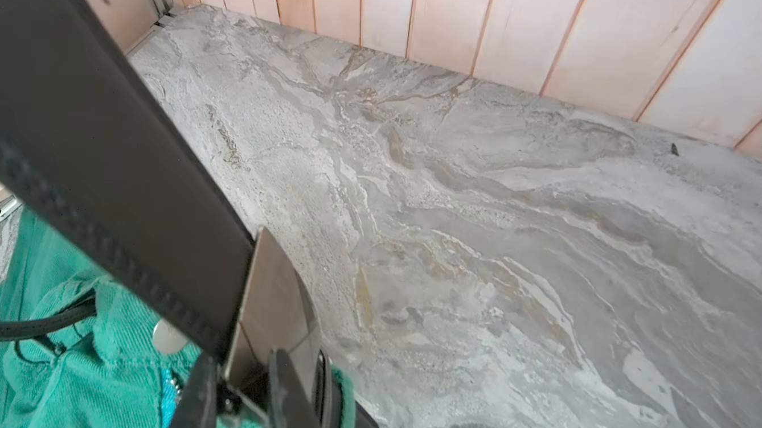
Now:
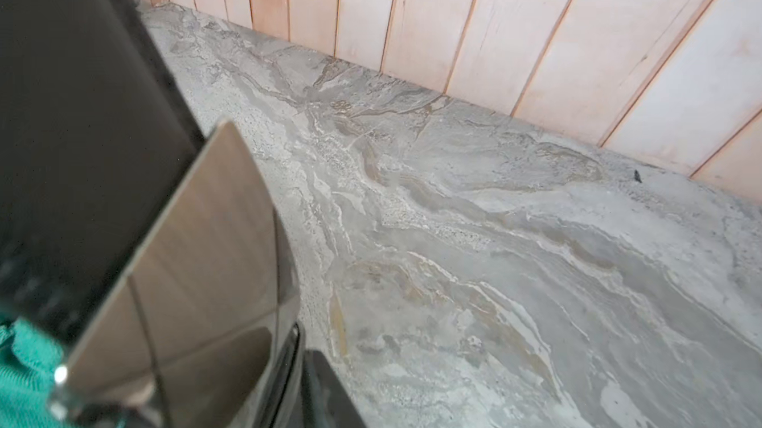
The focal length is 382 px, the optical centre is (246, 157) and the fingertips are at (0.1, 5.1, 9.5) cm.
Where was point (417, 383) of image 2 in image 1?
[439, 351]
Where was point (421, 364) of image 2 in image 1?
[443, 333]
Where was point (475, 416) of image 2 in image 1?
[495, 381]
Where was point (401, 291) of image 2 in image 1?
[424, 266]
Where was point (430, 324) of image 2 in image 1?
[452, 296]
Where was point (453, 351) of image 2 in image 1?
[475, 321]
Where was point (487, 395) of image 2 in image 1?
[508, 362]
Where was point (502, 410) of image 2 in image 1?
[522, 375]
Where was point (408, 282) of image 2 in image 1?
[432, 258]
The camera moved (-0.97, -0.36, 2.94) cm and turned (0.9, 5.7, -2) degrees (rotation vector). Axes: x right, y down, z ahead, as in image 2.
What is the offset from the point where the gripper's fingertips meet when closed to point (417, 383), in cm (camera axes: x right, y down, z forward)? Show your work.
Same point in image 1: (439, 351)
Lens distortion: small
Without the rotation = (439, 351) rotated by (-0.9, -5.7, 2) degrees = (388, 356)
Shift in x = 388 - 417 = -29 px
Pixels from centre = 388 - 246 = 142 px
Depth = (focal length × move right - pixels from centre × move ahead) / shift = (382 × (-0.97) - 142 × 2.94) / (-29) = (-370.54 - 417.48) / (-29) = -788.02 / (-29) = 27.2 cm
Right of the camera ≈ 12.2 cm
Down from the camera ≈ 15.1 cm
From the fingertips = (right, down, depth) - fingertips = (12.2, 15.1, 27.2) - (0.1, 5.1, 9.5) = (12.1, 10.0, 17.7) cm
Between the fingers? no
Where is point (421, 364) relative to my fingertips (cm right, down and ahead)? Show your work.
Same point in image 1: (443, 333)
Lens distortion: small
Without the rotation = (443, 333) rotated by (-0.9, -5.7, 2) degrees = (392, 338)
Shift in x = 392 - 421 = -29 px
Pixels from centre = 392 - 246 = 146 px
Depth = (focal length × move right - pixels from centre × move ahead) / shift = (382 × (-0.97) - 146 × 2.94) / (-29) = (-370.54 - 429.24) / (-29) = -799.78 / (-29) = 27.6 cm
Right of the camera ≈ 12.7 cm
Down from the camera ≈ 14.0 cm
From the fingertips = (right, down, depth) - fingertips = (12.7, 14.0, 27.6) - (0.1, 5.1, 9.5) = (12.6, 8.9, 18.1) cm
Between the fingers? no
